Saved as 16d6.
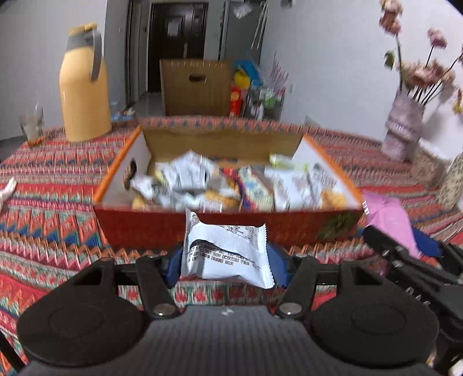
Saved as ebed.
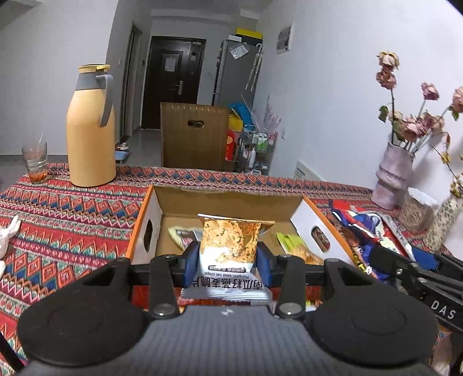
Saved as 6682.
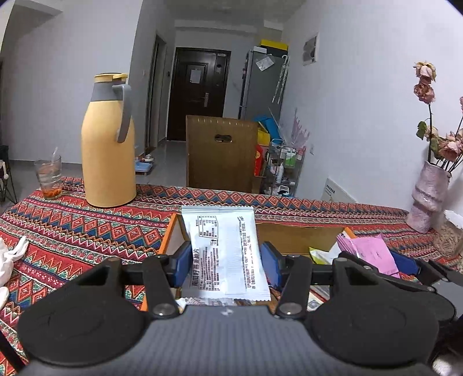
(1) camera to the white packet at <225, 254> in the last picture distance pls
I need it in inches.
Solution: About 5.8 inches.
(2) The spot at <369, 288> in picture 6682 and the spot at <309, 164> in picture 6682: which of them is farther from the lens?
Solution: The spot at <309, 164> in picture 6682 is farther.
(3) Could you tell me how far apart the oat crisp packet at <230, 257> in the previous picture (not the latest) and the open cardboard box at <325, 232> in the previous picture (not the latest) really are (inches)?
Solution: ~11.8 inches
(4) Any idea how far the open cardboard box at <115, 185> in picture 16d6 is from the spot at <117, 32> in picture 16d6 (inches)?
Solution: They're about 125.5 inches apart.
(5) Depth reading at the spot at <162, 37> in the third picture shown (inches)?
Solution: About 114.6 inches from the camera.
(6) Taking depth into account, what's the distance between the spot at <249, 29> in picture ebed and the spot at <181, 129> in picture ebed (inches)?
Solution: They're about 123.9 inches apart.
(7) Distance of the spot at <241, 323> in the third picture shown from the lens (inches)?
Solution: The spot at <241, 323> in the third picture shown sits about 2.1 inches away.
